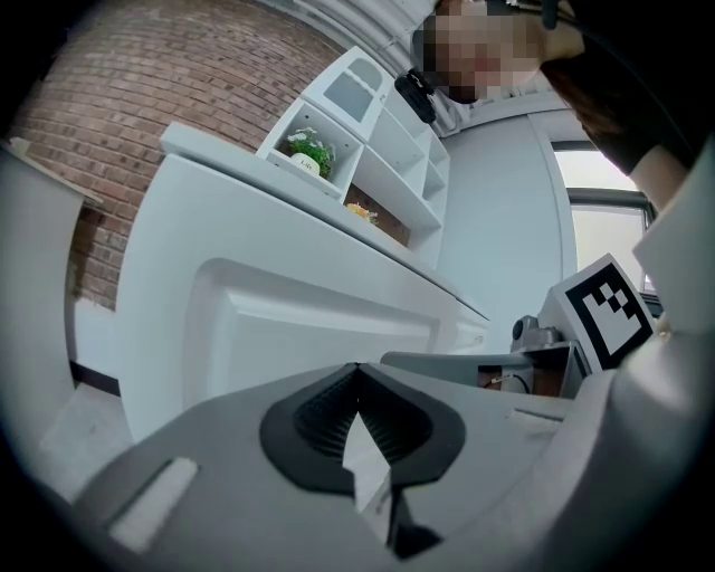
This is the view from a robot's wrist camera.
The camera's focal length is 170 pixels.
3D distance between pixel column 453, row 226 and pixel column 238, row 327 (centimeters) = 156.2
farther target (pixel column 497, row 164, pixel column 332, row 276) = pixel column 497, row 164
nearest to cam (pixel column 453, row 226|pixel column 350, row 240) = pixel column 350, row 240
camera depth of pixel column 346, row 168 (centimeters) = 55.5
